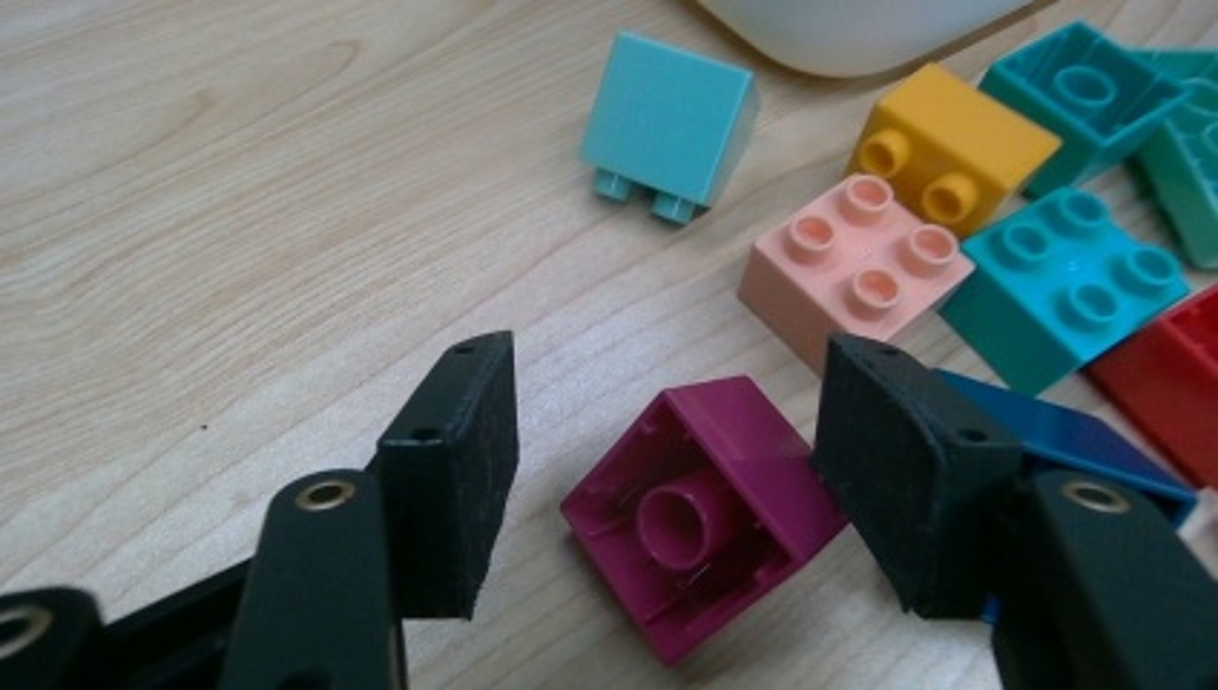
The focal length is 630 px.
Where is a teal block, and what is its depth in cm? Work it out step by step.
Pixel: (673, 110)
Edges: (649, 186), (692, 55)
Span in pixels = √((692 - 649)² + (186 - 55)²) = 138 px
Actual span ≈ 2.8 cm
Distance = focal length · actual span / span in pixels = 630 · 2.8 / 138 = 12.8 cm
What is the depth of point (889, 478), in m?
0.076
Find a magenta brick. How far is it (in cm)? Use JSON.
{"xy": [699, 510], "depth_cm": 8.1}
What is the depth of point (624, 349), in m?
0.134
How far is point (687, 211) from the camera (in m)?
0.143
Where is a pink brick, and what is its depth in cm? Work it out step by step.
Pixel: (851, 265)
Edges: (770, 329), (917, 218)
Span in pixels = √((917 - 770)² + (329 - 218)²) = 184 px
Actual span ≈ 3.7 cm
Distance = focal length · actual span / span in pixels = 630 · 3.7 / 184 = 12.7 cm
